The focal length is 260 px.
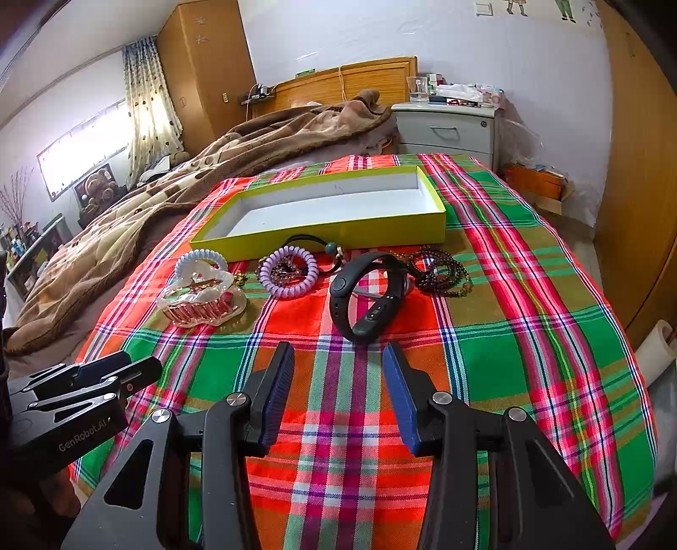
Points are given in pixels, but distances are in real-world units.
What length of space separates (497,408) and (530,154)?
4.025ft

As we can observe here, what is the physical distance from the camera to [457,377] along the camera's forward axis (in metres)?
0.14

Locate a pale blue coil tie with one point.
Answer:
(199, 255)

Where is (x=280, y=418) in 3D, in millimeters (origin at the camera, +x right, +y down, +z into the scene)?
(-21, 50, 87)

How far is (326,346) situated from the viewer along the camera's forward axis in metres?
0.17

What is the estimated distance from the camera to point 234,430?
2.49 inches

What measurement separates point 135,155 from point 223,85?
41.35 inches

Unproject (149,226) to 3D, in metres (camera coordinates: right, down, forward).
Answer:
(-0.448, -0.137, 0.495)

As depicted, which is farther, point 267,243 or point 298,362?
point 267,243

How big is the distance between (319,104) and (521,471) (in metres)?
1.77

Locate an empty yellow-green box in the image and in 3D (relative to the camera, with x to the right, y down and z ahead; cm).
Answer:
(339,231), at (0.2, -5.0, 24.3)

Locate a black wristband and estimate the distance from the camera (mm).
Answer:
[366, 296], 206 mm

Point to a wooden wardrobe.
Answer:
(643, 169)

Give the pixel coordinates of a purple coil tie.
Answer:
(290,271)

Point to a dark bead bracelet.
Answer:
(440, 269)

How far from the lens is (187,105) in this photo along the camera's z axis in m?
1.61

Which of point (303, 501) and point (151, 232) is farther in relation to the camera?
point (151, 232)

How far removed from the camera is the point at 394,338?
0.563 feet

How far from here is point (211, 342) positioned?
0.19 m

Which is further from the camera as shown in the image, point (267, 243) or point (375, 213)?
point (375, 213)

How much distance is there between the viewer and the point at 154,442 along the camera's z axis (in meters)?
0.05

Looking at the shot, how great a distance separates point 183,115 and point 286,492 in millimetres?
2763

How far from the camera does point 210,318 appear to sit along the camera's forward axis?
0.671 ft
